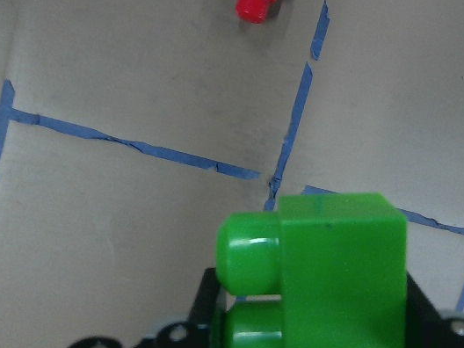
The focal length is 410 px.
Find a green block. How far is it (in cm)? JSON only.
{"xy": [329, 253], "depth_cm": 11.7}
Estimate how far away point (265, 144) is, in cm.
37.9
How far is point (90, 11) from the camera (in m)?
0.334
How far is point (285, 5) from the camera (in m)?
0.360
